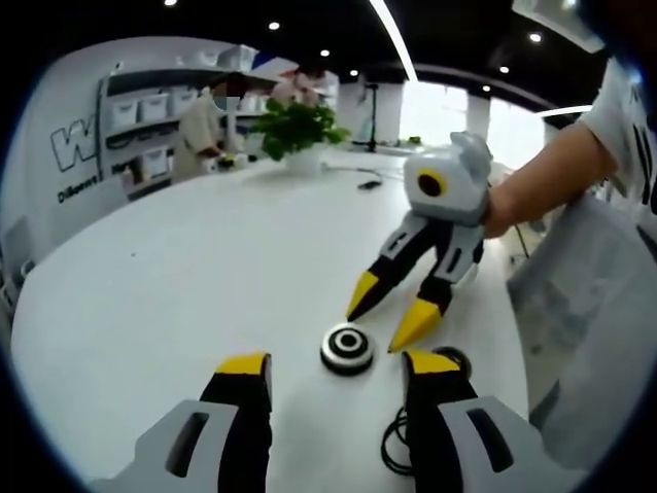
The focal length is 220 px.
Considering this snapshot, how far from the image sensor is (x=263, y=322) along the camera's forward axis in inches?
7.62

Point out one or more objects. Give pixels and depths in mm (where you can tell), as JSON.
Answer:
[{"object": "black rubber ring", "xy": [346, 347]}, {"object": "green plant", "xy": [295, 125], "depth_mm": 656}]

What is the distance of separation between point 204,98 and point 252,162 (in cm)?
59.6

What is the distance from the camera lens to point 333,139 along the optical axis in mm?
721

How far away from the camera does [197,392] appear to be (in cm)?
12.0

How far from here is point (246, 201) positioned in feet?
1.702

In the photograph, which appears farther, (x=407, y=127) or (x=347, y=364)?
(x=407, y=127)

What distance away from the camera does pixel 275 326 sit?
0.190m

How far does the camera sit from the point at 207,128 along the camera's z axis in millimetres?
1038

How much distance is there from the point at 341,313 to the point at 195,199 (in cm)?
58.5

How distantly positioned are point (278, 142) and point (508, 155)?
513.1 centimetres

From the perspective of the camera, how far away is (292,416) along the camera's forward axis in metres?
0.117

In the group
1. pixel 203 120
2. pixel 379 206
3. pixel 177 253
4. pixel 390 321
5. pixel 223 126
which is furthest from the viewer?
pixel 223 126

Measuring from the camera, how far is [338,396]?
13.2 cm

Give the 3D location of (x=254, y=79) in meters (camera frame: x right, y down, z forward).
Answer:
(-0.958, -2.149, 2.103)

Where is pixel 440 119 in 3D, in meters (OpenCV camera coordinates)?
(2.402, -2.790, 3.753)

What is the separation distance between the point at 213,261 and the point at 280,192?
0.347 meters
